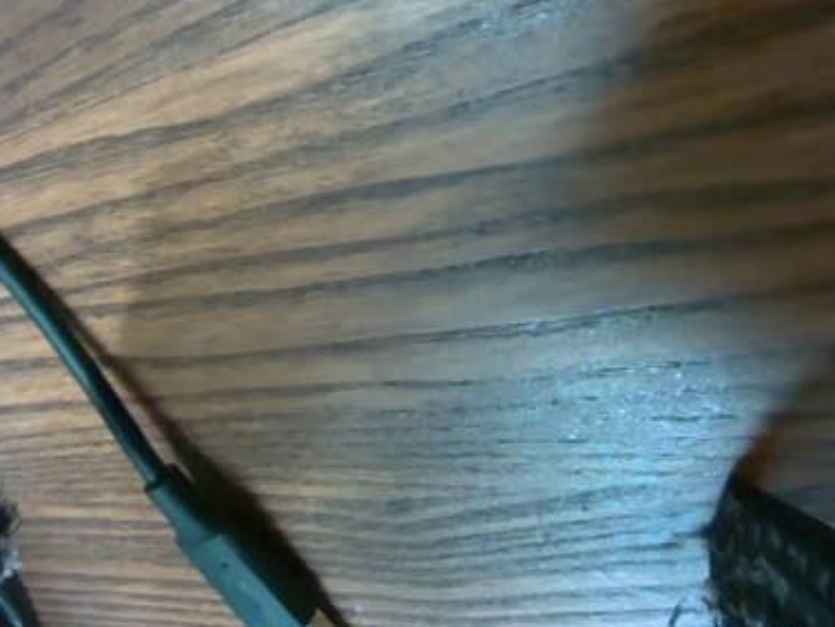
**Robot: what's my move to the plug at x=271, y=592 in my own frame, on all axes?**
0.017 m to the left, 0.032 m down, 0.016 m forward

